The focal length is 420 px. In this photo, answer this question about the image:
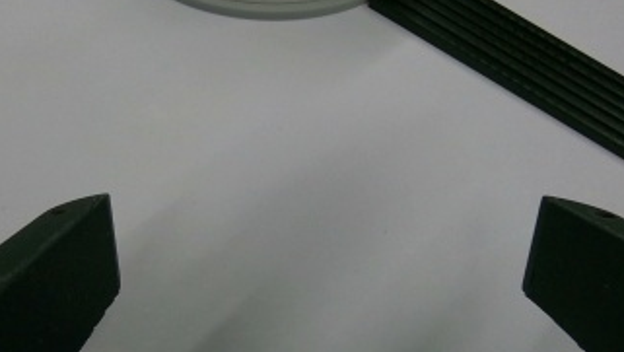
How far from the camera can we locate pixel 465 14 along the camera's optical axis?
19.2cm

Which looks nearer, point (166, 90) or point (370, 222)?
point (370, 222)

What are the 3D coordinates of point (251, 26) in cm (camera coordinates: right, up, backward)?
(-2.7, 6.5, -18.3)

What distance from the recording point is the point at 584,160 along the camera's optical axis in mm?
160

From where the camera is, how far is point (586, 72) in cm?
17.9

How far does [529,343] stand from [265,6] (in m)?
0.16

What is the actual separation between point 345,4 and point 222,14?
0.06 meters

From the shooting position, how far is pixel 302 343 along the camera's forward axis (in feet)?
0.39

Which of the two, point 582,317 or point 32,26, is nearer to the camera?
point 582,317

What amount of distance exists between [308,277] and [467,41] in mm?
122

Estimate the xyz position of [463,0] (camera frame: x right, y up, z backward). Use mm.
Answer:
(68, 79, -196)

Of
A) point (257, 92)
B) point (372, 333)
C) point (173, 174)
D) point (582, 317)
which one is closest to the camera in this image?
point (582, 317)

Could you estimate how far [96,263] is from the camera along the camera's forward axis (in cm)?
7.4

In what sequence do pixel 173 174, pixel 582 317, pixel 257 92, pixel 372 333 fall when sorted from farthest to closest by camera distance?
1. pixel 257 92
2. pixel 173 174
3. pixel 372 333
4. pixel 582 317

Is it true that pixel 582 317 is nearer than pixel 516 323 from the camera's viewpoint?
Yes

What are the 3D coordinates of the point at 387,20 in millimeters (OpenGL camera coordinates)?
(34, 70, -192)

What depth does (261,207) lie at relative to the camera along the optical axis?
0.14 m

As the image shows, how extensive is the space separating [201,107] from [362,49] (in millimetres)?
73

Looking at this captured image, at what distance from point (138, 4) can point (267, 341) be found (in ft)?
0.51

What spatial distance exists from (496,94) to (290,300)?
117 millimetres

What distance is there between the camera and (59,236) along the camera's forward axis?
6.4 cm

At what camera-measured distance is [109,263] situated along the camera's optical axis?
0.256 feet

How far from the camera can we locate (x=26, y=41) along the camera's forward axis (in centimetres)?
17.1
